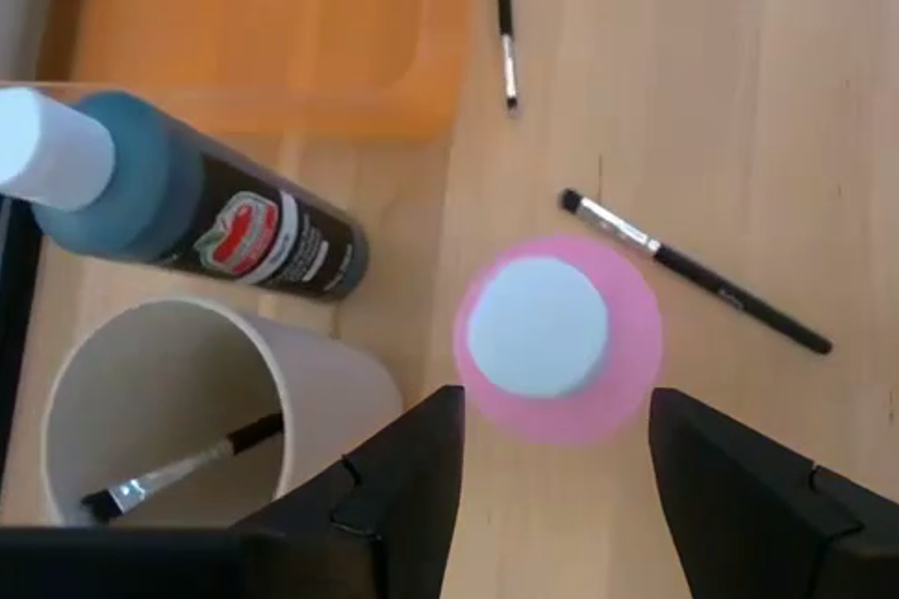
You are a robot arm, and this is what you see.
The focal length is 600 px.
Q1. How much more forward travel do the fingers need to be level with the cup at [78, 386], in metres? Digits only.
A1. 0.069

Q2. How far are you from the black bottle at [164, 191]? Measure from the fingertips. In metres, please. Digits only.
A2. 0.135

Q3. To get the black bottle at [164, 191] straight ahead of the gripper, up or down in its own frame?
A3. up

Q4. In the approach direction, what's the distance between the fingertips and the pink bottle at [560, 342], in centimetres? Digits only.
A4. 0.9

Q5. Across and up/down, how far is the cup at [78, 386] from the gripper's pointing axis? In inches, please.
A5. 5.6 to the left and 1.2 down

